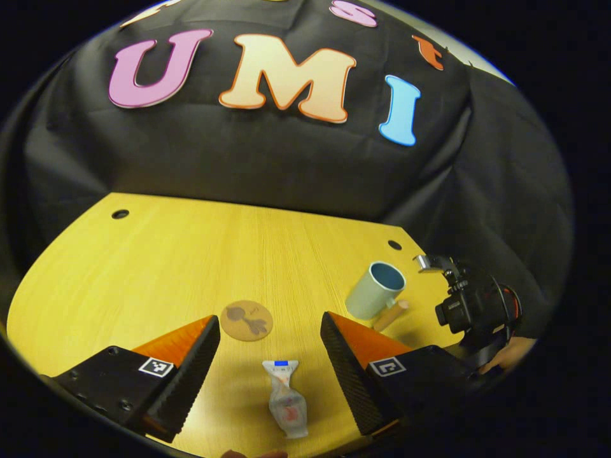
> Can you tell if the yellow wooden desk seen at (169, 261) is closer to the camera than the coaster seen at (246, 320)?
No
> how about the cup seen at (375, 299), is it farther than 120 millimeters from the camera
Yes
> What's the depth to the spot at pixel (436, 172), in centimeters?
68.5 centimeters
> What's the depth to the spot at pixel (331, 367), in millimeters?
227 millimeters
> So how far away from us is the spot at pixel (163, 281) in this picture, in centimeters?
27.3 centimeters
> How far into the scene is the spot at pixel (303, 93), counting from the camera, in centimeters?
41.2 centimeters
